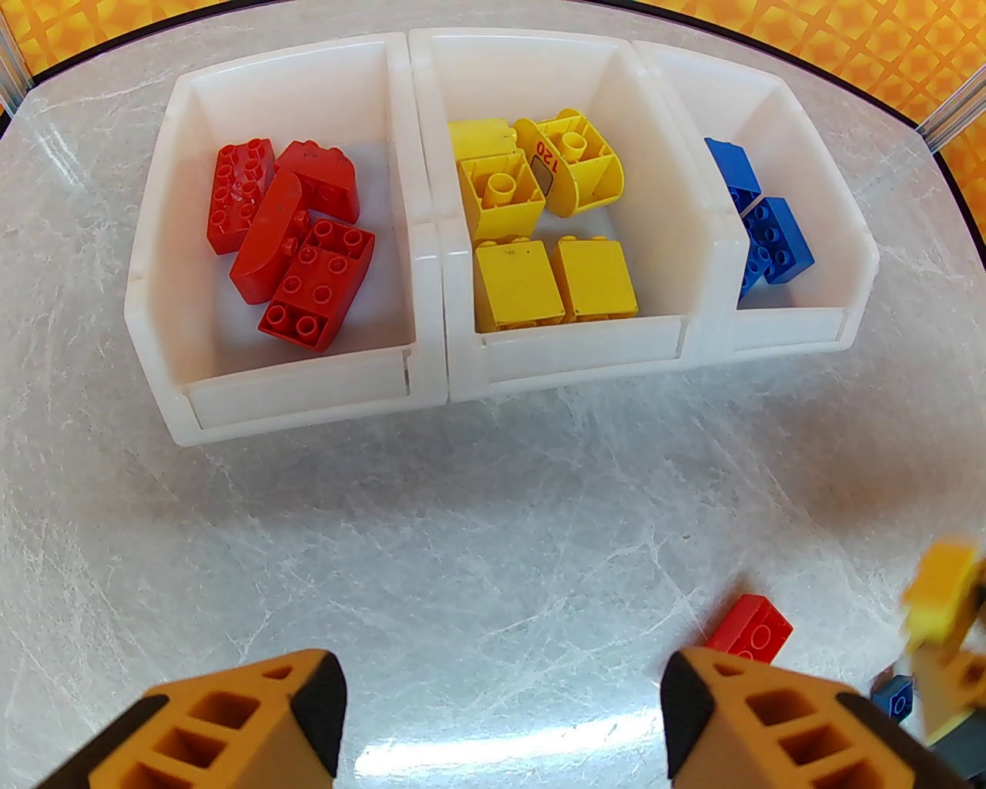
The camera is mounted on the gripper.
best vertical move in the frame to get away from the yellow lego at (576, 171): down
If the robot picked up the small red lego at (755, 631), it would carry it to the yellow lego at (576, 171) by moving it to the left in the frame.
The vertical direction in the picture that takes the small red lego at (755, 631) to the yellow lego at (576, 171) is up.
